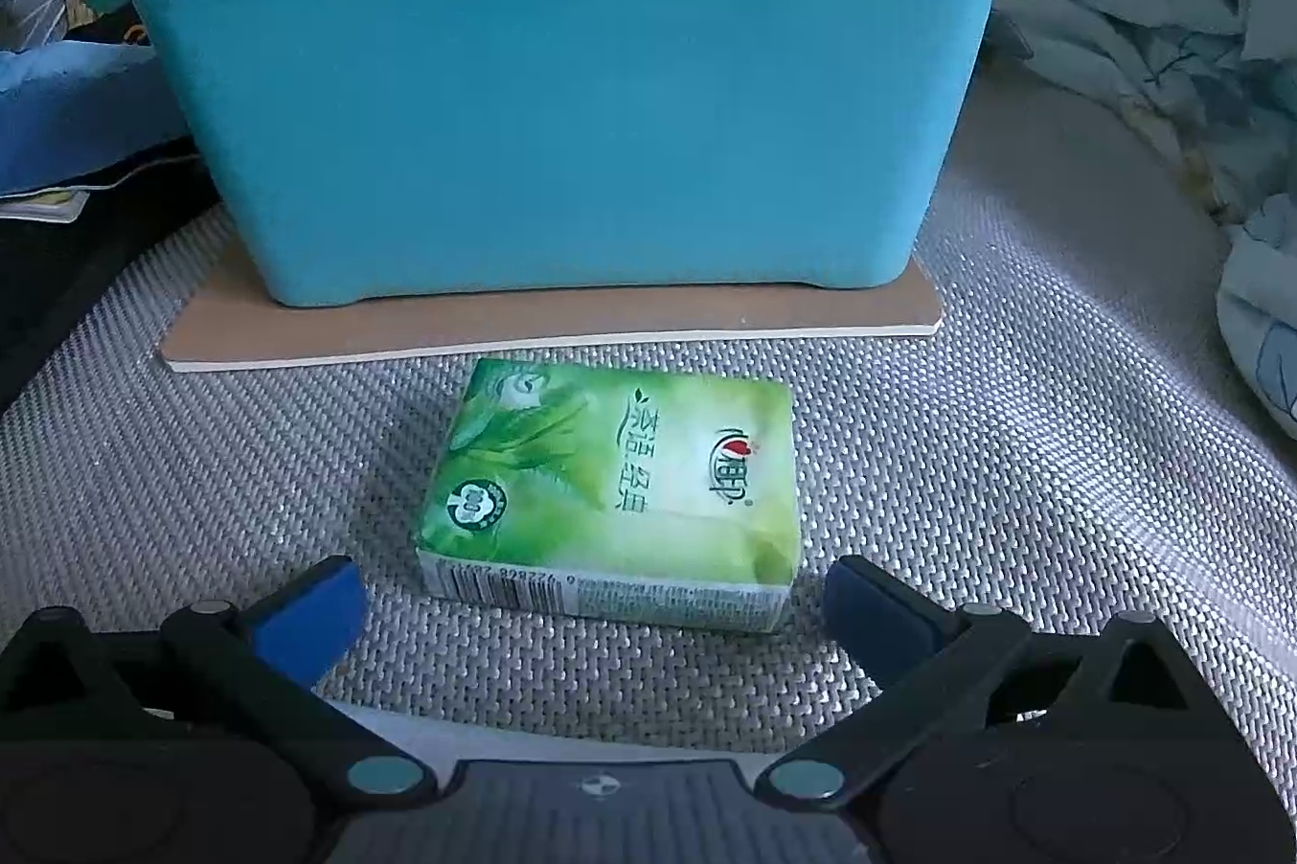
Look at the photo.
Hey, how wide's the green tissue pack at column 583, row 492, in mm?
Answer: 72
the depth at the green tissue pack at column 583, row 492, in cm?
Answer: 13.5
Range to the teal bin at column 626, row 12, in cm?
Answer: 14.1
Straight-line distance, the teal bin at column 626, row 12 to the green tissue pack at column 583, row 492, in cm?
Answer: 10.3
